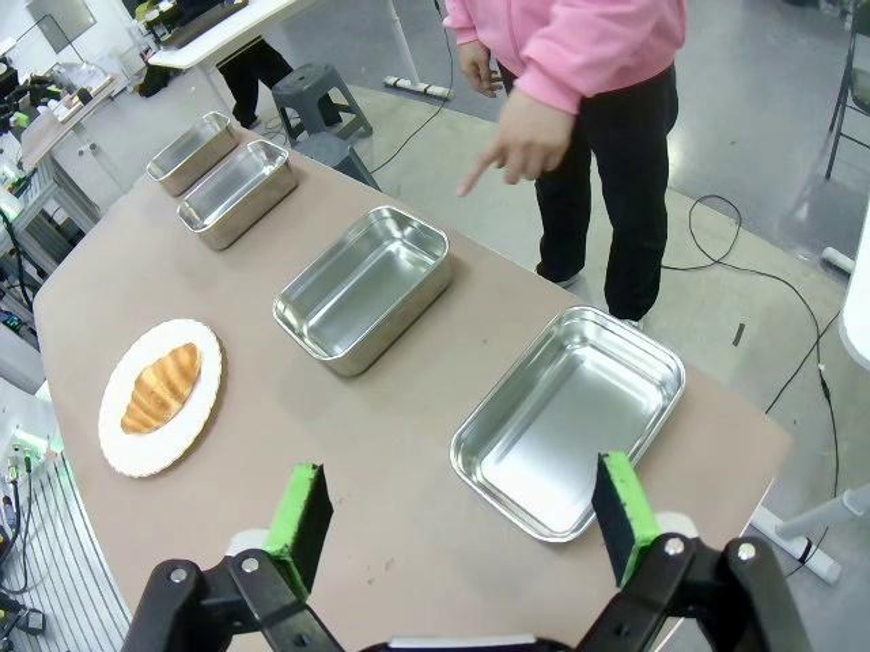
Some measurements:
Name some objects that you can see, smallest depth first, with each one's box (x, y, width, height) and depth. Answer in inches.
1. shallow metal tray: [451, 307, 234, 235]; 17.1 in
2. white round plate: [98, 319, 125, 158]; 19.9 in
3. croissant: [121, 342, 80, 93]; 20.8 in
4. shallow metal tray: [273, 206, 178, 170]; 21.9 in
5. shallow metal tray: [178, 140, 120, 110]; 29.7 in
6. shallow metal tray: [147, 111, 90, 85]; 31.0 in
7. gray plastic stool: [294, 133, 87, 57]; 61.1 in
8. gray plastic stool: [272, 64, 100, 76]; 74.8 in

